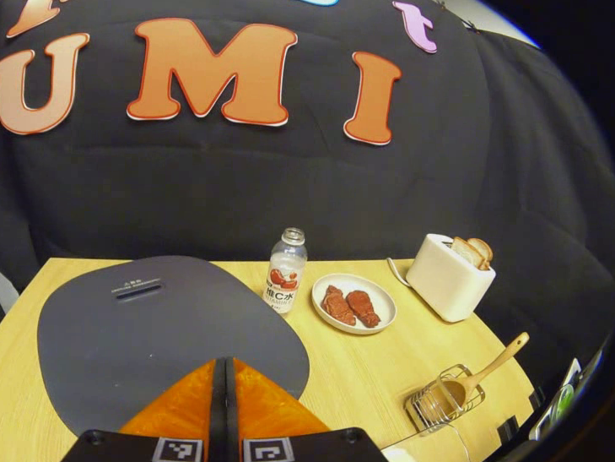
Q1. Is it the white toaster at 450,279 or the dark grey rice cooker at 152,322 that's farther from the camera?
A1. The white toaster

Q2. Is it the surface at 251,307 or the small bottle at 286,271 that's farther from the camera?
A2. The small bottle at 286,271

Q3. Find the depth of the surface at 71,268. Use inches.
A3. ~19 in

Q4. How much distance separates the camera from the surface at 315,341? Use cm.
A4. ~46 cm

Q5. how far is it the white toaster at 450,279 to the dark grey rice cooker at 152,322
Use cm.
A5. ~63 cm

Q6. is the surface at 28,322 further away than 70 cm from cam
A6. Nope

